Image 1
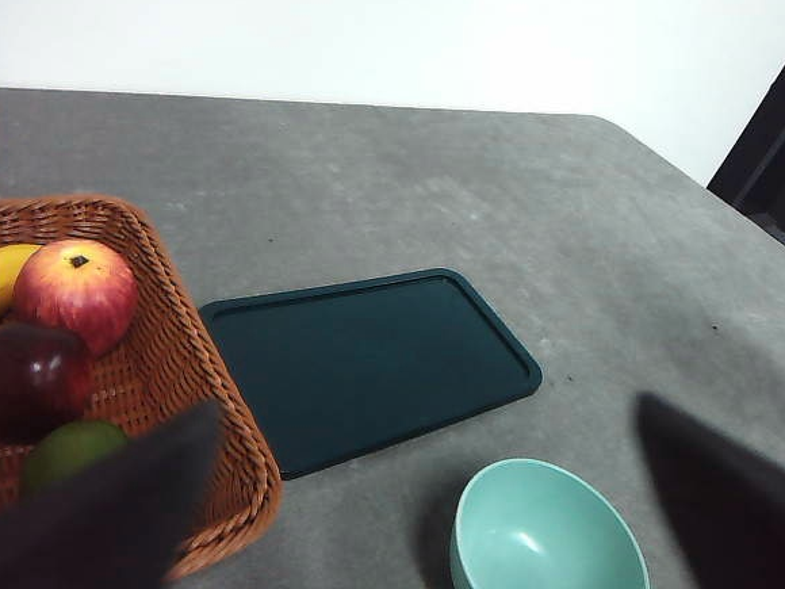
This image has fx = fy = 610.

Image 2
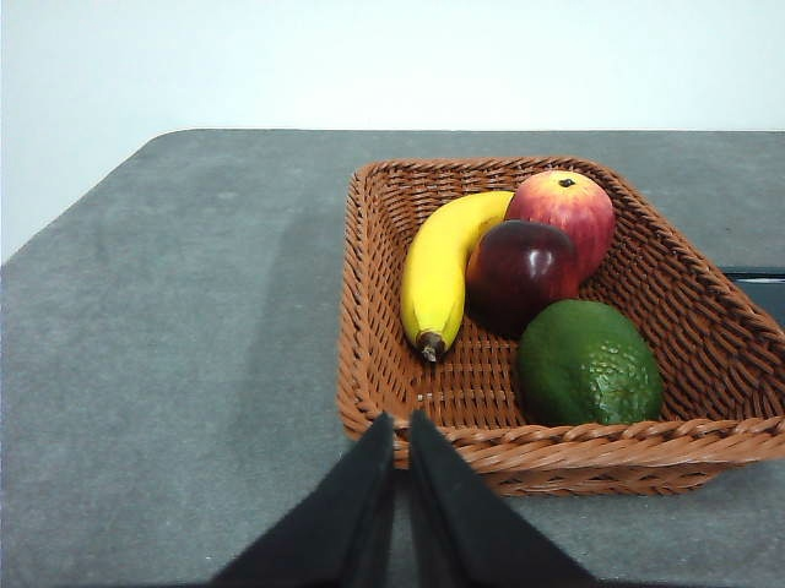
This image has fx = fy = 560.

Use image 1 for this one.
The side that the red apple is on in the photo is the left.
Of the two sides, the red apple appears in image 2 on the right.
